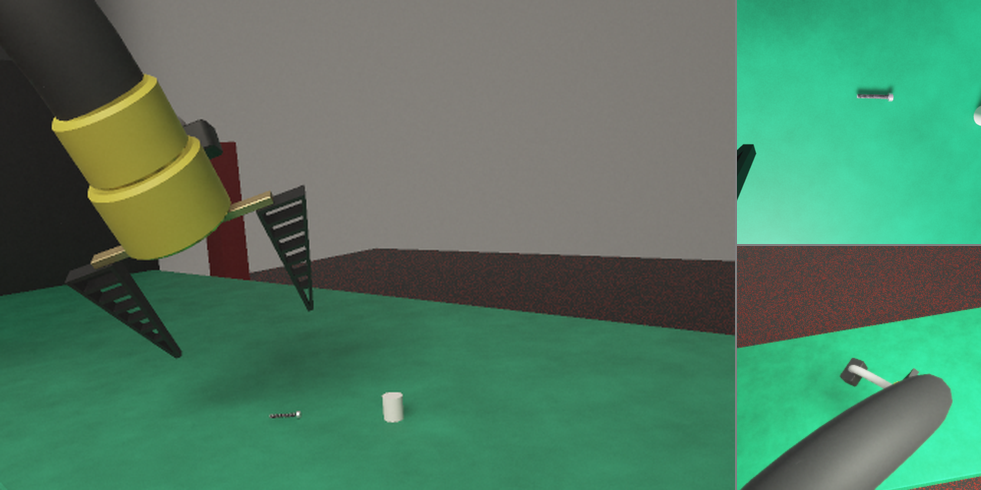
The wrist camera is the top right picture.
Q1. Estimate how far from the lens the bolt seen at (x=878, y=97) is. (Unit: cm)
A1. 20.6 cm.

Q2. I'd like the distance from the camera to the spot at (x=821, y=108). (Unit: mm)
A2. 203 mm.

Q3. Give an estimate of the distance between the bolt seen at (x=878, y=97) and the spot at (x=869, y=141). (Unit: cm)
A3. 3.1 cm.

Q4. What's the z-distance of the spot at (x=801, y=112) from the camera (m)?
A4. 0.201 m.

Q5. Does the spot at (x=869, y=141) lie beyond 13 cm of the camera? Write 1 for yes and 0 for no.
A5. 1

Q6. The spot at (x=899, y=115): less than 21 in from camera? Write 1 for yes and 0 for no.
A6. 1

